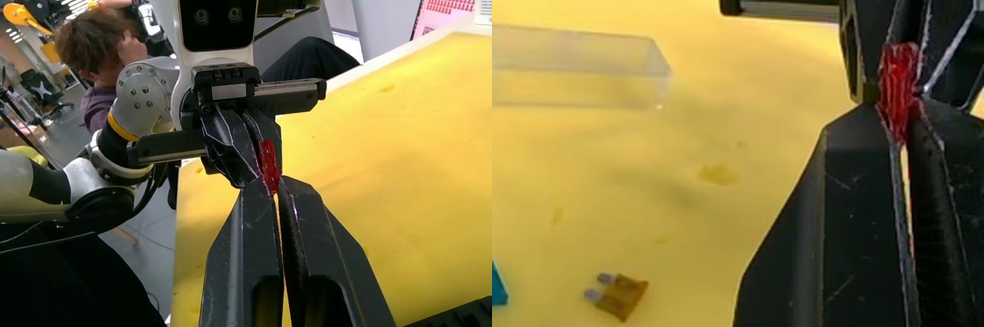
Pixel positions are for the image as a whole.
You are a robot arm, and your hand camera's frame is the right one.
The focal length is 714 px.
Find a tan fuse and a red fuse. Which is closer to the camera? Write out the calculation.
Tan fuse: at (615, 297), depth ≈ 26.2 cm
Red fuse: at (896, 87), depth ≈ 9.8 cm
Depths: 9.8 < 26.2
Answer: red fuse
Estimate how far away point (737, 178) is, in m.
0.356
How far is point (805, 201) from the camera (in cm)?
7.3
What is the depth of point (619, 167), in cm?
33.1
